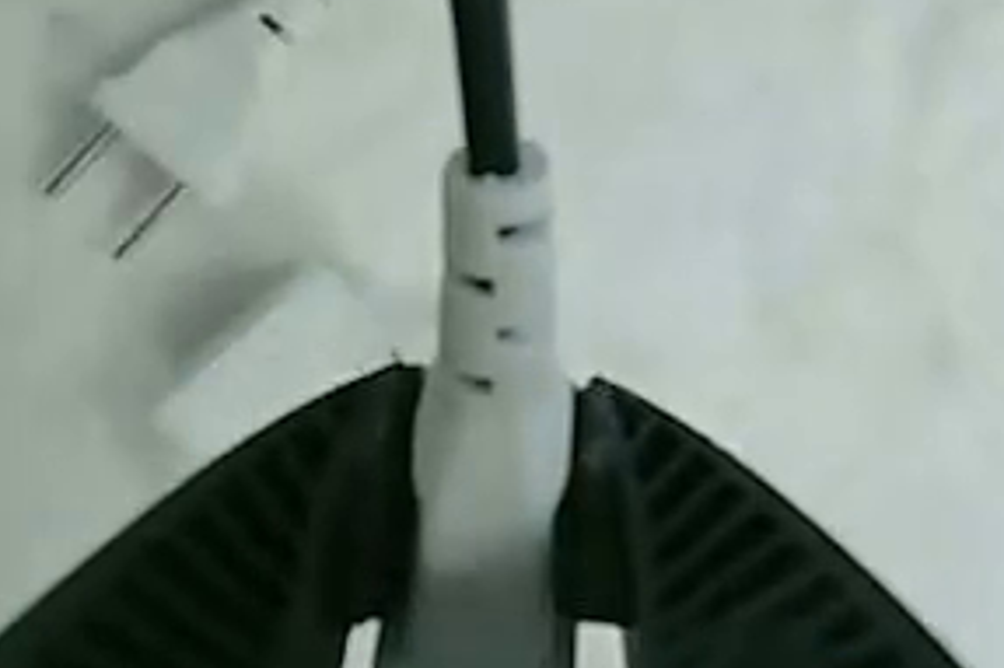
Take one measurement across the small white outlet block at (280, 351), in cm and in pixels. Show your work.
Actual size ≈ 3.4 cm
Edge pixels: (160, 420), (363, 304)
Size in pixels = √((363 - 160)² + (420 - 304)²) = 234 px
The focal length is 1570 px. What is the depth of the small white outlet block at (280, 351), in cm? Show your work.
Depth = focal length · actual size / size in pixels = 1570 · 3.4 / 234 = 22.8 cm
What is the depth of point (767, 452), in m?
0.23
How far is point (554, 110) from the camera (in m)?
0.22
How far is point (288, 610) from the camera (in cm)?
10.3
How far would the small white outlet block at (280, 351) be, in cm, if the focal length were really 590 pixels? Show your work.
Depth = focal length · actual size / size in pixels = 590 · 3.4 / 234 = 8.6 cm
